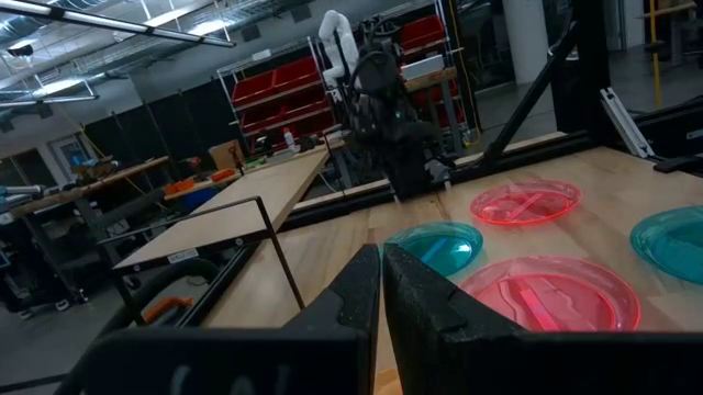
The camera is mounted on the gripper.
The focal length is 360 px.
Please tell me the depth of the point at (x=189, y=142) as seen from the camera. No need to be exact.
Approximately 4.1 m.
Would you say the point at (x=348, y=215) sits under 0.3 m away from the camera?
No.
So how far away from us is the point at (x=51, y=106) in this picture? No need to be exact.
Approximately 4.3 m.
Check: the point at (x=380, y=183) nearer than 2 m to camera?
Yes.
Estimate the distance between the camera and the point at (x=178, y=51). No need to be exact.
Approximately 4.4 m.
